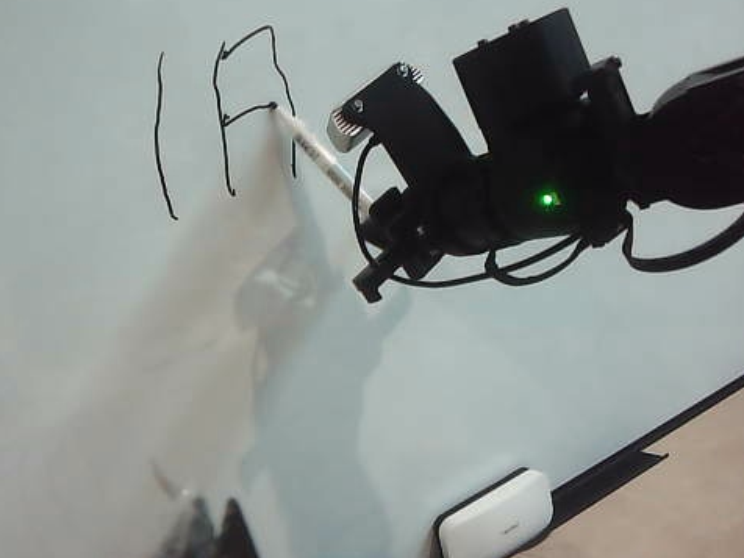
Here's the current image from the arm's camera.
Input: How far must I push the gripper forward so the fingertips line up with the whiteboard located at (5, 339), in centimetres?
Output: about 32.9 centimetres
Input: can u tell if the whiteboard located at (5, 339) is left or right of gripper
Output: left
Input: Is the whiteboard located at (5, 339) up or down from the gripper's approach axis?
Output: down
